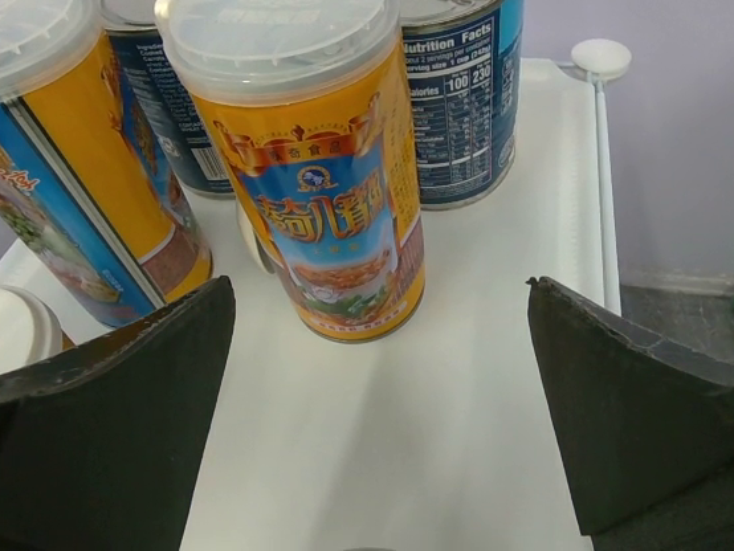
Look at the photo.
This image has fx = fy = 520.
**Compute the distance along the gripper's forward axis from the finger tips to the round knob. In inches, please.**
about 8.1 inches

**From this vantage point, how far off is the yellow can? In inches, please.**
about 5.5 inches

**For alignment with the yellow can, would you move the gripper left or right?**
left

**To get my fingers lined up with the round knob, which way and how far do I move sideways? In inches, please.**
right 5.4 inches

